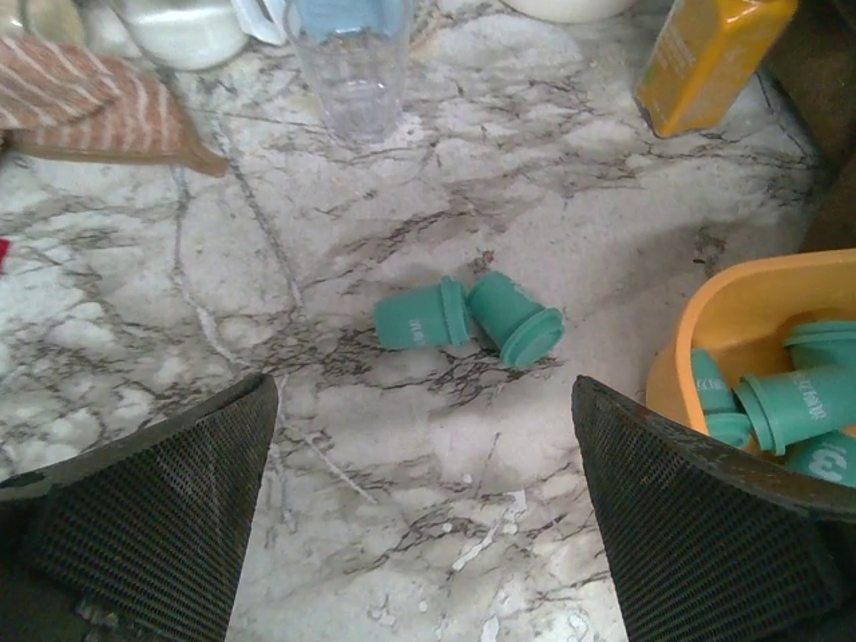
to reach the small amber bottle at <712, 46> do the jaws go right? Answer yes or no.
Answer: Yes.
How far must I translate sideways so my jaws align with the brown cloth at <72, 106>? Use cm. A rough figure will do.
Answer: Left: 19 cm.
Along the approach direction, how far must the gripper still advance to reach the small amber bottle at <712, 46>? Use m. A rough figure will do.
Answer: Roughly 0.19 m.
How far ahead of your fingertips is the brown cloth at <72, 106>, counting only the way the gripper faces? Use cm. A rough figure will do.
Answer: Roughly 20 cm.
